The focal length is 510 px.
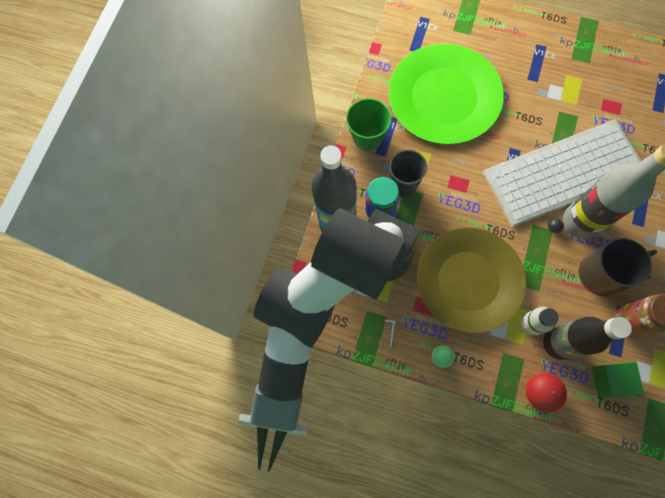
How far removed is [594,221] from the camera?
92.4 cm

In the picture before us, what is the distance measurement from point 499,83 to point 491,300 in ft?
1.540

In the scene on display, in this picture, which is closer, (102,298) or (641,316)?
(641,316)

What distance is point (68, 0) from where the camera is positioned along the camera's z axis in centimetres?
223.4

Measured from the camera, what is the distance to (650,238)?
3.293 ft

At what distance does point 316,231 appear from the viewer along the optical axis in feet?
3.405

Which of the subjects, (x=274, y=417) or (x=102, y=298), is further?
(x=102, y=298)

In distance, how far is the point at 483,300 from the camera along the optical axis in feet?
3.216

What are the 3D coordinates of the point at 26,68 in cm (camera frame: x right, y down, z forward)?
(-127.1, -75.1, 214.5)

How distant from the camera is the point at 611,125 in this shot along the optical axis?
105.6 cm

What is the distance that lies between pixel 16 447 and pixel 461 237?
165.0 cm

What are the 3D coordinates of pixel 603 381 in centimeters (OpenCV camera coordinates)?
(47.7, 23.4, 89.9)

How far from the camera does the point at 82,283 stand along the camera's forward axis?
73.80 inches

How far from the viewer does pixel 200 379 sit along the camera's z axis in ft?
5.779

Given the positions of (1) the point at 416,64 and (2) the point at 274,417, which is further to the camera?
(1) the point at 416,64

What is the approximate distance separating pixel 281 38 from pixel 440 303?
0.829 metres

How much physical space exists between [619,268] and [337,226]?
68.7 cm
